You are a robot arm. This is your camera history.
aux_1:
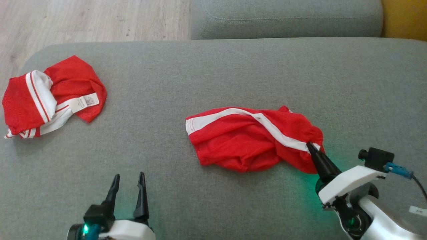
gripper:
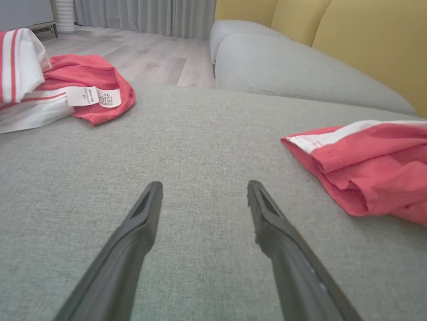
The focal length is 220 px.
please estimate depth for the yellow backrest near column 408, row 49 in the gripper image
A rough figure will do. Maybe 0.76 meters.
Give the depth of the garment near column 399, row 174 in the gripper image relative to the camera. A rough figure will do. It's about 0.17 meters away.
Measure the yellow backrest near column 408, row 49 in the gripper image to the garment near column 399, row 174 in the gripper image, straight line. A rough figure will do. I'd say 0.89 meters.
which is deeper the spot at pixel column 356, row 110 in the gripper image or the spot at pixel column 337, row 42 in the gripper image The spot at pixel column 337, row 42 in the gripper image is further.
